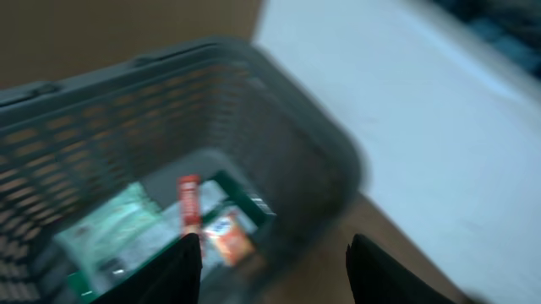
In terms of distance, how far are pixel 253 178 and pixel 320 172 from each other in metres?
0.19

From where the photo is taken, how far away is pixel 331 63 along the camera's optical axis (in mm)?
587

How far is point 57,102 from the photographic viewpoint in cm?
29.5

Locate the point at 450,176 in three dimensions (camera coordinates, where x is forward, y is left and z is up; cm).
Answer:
(51.6, -33.6, -4.5)

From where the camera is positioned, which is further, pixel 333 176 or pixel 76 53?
pixel 76 53

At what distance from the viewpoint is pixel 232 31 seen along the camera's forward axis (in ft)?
2.04

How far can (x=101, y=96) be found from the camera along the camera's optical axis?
0.33 m

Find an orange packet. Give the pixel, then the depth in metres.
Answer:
[228, 236], 0.465 metres

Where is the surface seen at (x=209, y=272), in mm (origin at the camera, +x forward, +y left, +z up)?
(452, 105, -198)

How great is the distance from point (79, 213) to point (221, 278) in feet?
0.83

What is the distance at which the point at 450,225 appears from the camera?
56.1 centimetres

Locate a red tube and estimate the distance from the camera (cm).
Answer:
(188, 201), 49.5 cm

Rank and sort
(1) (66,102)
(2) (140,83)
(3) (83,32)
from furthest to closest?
(3) (83,32)
(2) (140,83)
(1) (66,102)

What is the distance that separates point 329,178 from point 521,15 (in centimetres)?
38.3

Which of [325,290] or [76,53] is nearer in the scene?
[76,53]

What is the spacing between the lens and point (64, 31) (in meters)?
0.38

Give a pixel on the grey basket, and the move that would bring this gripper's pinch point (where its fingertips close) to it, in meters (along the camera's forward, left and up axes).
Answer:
(279, 127), offset (0.339, -0.011, 0.074)

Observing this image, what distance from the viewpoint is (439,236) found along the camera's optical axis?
591mm

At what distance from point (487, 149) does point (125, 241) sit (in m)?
0.61

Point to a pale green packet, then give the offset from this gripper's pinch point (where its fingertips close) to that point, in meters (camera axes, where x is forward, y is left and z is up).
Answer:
[111,228], offset (0.336, 0.255, -0.087)

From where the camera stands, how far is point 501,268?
0.53 m
